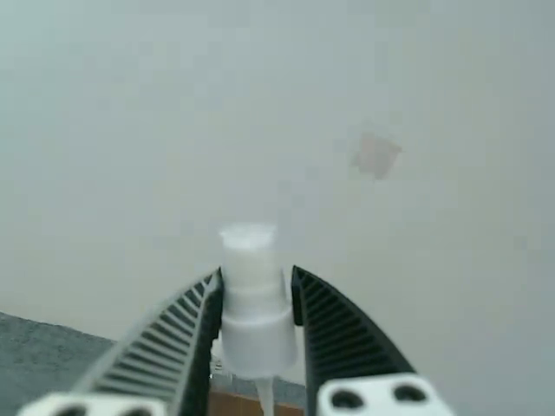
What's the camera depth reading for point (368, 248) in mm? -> 552
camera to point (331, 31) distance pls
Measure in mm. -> 474
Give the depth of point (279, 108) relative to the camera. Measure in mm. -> 491
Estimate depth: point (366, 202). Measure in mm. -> 533
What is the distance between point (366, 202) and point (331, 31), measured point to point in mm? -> 221
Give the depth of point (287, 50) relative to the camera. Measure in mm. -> 475
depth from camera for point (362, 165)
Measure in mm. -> 518
